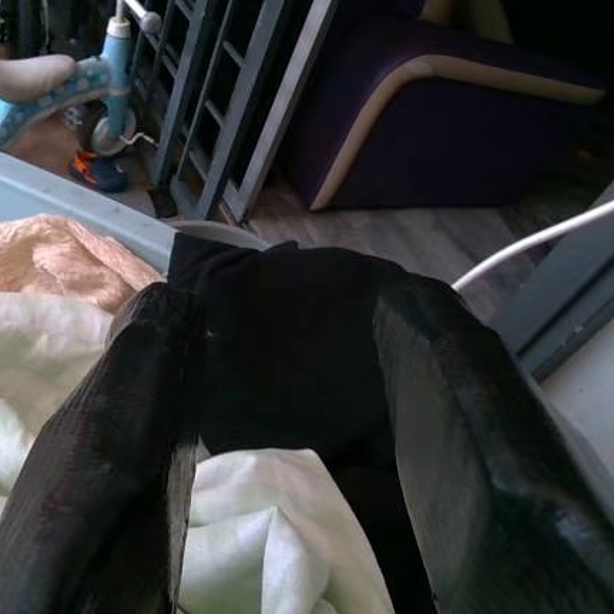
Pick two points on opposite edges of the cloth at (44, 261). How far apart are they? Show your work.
Actual size ~ 4.3 cm
Endpoints: (40, 293), (52, 215)
Apparent size = sqrt((52 - 40)**2 + (293 - 215)**2) = 79 px
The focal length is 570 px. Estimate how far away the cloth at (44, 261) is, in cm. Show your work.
Distance from the camera = focal length * actual size / apparent size = 570 * 4.3 / 79 = 31.0 cm
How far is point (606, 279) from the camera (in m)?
0.57
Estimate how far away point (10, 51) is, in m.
1.33
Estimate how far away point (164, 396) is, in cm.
6.6
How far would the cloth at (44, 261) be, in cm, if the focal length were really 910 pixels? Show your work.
Distance from the camera = focal length * actual size / apparent size = 910 * 4.3 / 79 = 49.5 cm
